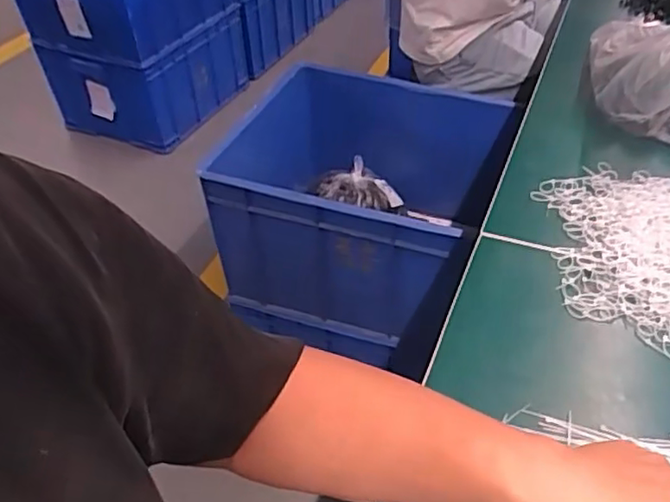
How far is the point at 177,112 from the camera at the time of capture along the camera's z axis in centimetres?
216.1

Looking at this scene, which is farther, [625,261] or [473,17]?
[473,17]

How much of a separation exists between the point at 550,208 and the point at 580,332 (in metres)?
0.177

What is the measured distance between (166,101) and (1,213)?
6.431ft

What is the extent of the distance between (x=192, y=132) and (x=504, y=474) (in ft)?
6.872

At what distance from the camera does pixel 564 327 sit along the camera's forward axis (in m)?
0.529

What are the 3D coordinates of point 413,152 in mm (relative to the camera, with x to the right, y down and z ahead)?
(183, -212, 1382)

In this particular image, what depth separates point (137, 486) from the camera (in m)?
0.252

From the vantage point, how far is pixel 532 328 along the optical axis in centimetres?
52.9

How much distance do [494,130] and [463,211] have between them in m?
0.222

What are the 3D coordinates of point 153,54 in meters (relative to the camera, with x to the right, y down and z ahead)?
(-0.505, -0.557, 1.949)

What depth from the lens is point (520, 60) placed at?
130.6cm

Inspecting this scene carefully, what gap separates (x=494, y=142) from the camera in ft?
4.111

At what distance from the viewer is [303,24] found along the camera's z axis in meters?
2.693

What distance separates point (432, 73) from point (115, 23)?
0.997m

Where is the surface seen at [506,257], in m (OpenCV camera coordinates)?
(0.175, 0.008, 0.608)

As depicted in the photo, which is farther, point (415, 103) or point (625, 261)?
point (415, 103)

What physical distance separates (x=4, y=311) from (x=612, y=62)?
2.608 feet

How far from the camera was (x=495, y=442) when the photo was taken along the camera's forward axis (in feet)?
1.076

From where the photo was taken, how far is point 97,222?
0.261 metres
